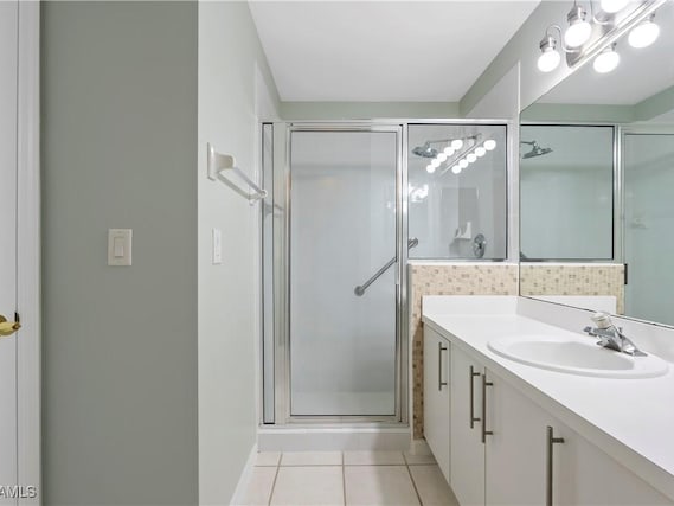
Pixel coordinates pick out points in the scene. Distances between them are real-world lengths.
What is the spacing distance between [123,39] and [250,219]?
3.30ft

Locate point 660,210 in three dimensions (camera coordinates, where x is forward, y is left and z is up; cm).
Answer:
(126, -107, 14)

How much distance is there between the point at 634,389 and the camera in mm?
968

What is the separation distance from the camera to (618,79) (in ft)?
4.76

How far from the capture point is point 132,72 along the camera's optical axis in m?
1.16

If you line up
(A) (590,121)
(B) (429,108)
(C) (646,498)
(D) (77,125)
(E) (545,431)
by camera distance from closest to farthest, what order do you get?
(C) (646,498)
(E) (545,431)
(D) (77,125)
(A) (590,121)
(B) (429,108)

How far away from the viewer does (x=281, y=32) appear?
7.25 ft

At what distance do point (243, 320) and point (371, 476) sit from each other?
105 cm

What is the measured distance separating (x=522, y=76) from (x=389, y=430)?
2.17 meters

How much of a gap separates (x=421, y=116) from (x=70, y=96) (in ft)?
8.71

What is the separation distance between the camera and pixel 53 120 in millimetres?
1151

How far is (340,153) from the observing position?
2.33m

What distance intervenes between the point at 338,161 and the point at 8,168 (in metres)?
1.61

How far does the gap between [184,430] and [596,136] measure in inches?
74.8

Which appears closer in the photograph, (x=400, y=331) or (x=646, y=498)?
(x=646, y=498)

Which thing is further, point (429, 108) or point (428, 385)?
point (429, 108)

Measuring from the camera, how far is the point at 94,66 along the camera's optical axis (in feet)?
3.79

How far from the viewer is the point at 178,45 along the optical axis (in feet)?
3.84

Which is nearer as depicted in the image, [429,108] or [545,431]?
[545,431]

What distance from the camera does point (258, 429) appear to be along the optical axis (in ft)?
7.31

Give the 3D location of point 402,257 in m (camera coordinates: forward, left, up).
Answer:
(2.30, -0.39, -0.03)

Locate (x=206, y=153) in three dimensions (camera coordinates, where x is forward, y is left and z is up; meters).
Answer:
(1.26, 0.44, 0.33)

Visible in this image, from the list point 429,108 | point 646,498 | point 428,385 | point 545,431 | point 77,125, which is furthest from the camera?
point 429,108
